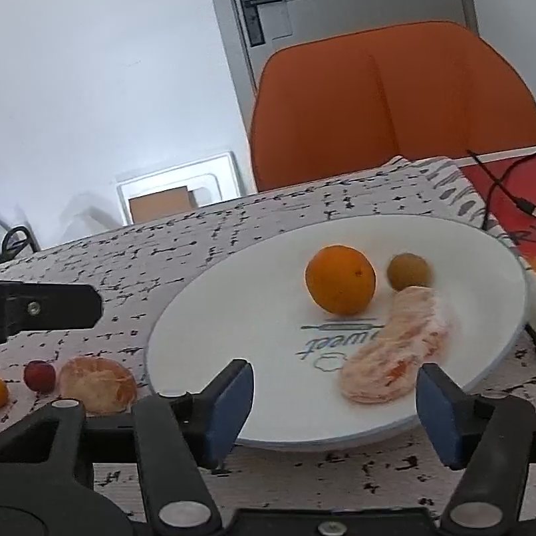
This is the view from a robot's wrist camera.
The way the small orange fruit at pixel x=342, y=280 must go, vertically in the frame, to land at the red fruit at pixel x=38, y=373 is down.
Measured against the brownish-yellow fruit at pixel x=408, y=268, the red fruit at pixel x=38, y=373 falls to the left in the image.
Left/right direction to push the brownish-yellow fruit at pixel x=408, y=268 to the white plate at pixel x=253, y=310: left.
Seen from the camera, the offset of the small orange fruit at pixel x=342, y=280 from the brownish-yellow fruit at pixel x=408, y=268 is 41 millimetres to the left, 7 millimetres down and 10 millimetres back.
